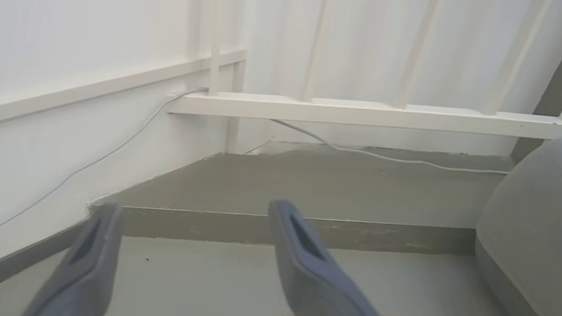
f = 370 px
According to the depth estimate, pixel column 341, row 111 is 0.811 m from the camera.
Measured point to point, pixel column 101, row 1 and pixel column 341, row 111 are 0.514 m apart.
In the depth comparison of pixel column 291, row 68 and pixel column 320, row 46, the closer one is pixel column 320, row 46.
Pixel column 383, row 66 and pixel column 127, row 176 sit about 0.741 m from each other.
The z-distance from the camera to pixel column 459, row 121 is 0.869 m.
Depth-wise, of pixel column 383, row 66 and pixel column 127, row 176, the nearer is pixel column 127, row 176.
